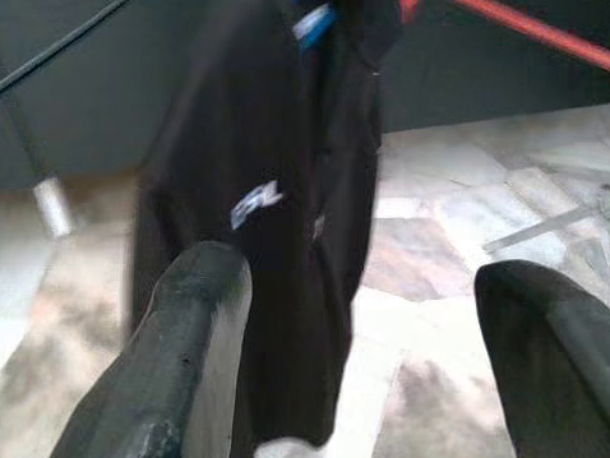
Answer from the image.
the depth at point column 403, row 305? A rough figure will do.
Close to 40 inches.
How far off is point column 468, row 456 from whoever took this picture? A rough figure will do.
The depth is 32 inches.
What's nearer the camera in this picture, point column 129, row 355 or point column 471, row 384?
That would be point column 129, row 355.
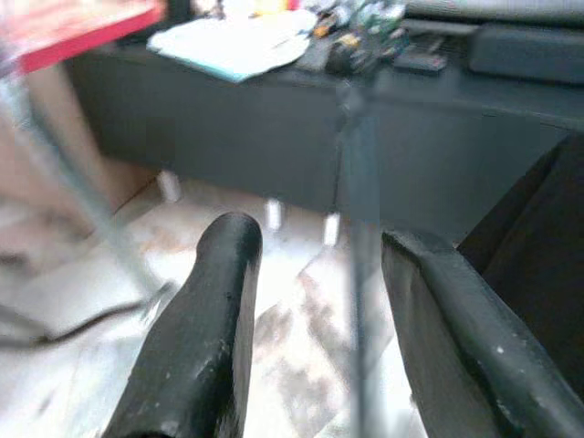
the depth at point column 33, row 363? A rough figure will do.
Close to 34 inches.
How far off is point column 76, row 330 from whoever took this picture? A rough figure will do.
The depth is 31 inches.
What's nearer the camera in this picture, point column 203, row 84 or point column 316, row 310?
That would be point column 203, row 84.
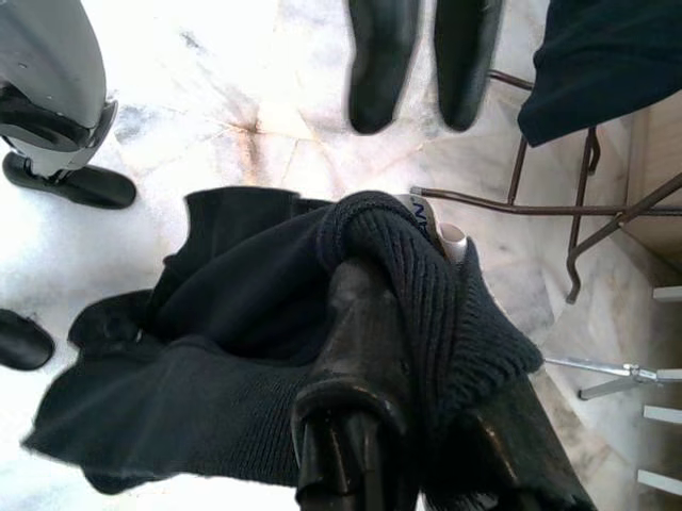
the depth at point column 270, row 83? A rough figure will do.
Close to 36 inches.
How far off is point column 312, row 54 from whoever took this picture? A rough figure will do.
The depth is 39 inches.
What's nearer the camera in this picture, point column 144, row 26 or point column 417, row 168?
That would be point column 144, row 26.
